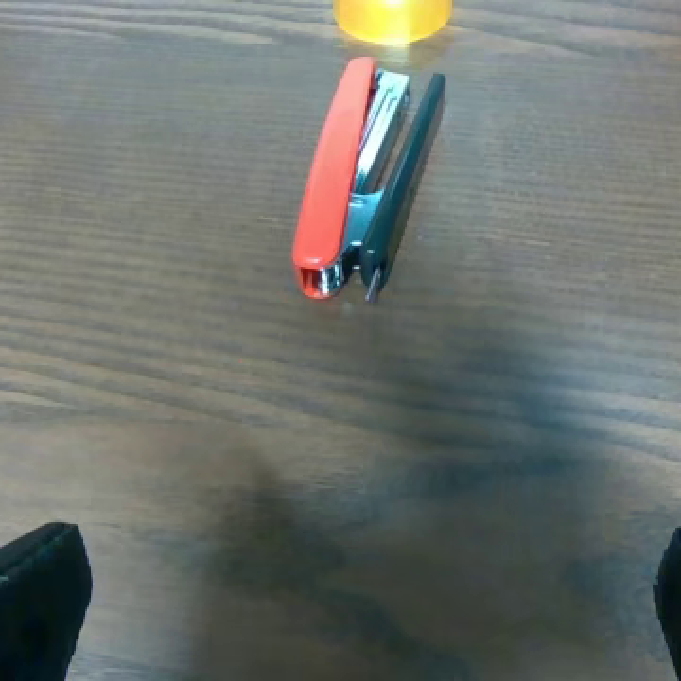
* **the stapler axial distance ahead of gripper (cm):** 13.2
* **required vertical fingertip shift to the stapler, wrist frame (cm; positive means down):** -2.2
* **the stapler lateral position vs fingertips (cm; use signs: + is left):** 0.5
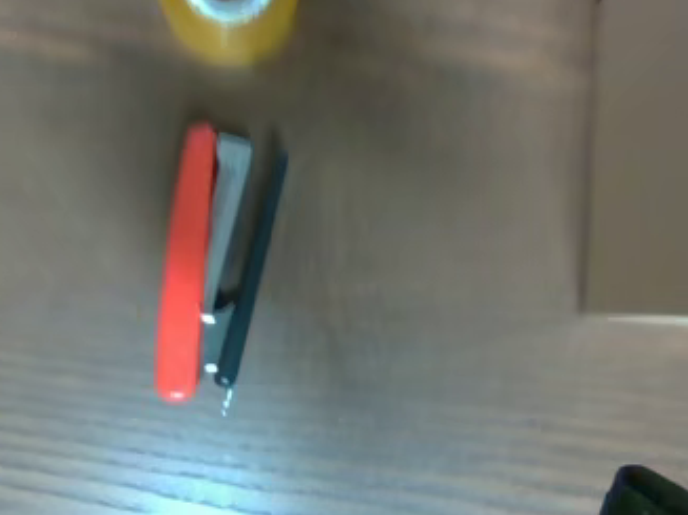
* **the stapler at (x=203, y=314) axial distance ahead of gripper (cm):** 14.5
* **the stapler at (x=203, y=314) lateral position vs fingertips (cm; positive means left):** 2.7
